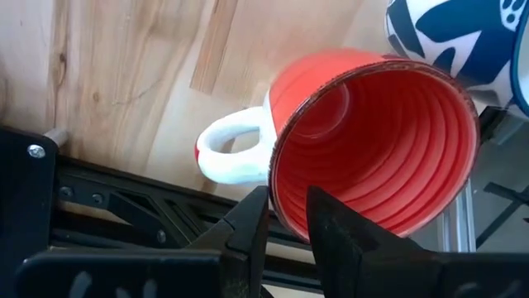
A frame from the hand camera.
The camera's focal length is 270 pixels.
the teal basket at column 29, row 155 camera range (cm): not in frame
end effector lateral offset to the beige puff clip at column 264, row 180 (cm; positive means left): not visible
